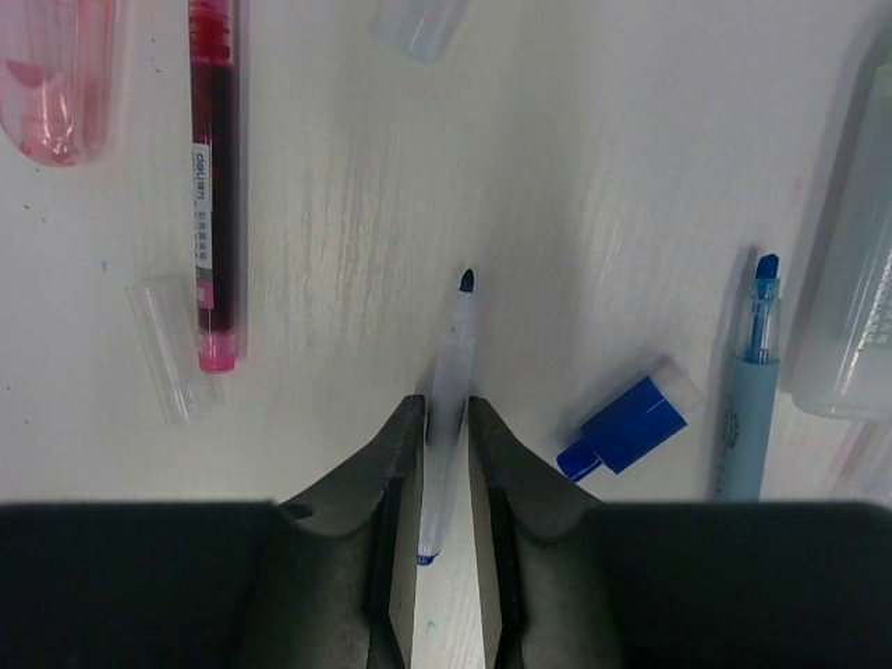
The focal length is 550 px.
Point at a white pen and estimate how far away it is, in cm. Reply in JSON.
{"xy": [450, 389], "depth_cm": 14.7}
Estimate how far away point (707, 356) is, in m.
0.140
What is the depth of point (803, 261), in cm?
13.1
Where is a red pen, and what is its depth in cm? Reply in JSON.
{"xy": [215, 170], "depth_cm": 12.9}
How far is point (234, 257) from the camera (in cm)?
14.0
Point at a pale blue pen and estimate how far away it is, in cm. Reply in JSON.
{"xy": [754, 365], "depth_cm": 13.3}
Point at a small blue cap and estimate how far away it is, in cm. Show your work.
Location: (639, 418)
Endpoints: (598, 412), (635, 460)
Span in the image = √((635 - 598)² + (460 - 412)²) = 61 px
True span ≈ 1.5 cm
Distance = focal length · true span / span in the image = 550 · 1.5 / 61 = 13.5 cm
